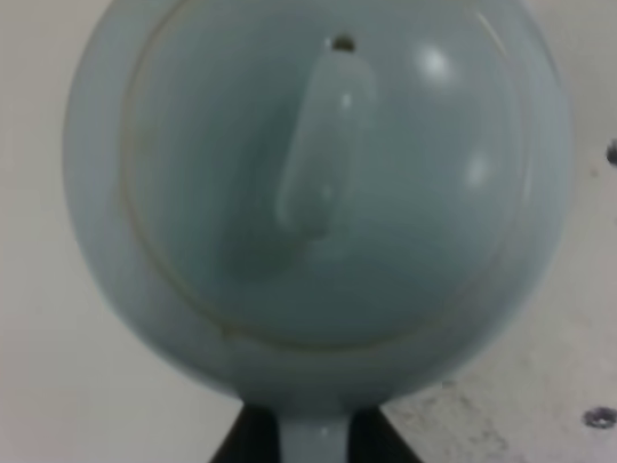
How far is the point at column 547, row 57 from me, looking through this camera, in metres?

That's 0.245 m.

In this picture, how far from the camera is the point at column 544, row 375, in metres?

Close to 0.250 m.

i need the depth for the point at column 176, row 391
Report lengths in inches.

The depth is 11.7 in.

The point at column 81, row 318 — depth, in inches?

It's about 12.3 in away.

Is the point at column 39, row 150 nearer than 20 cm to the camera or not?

no

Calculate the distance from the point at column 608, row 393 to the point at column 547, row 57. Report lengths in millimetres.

I get 118 mm.

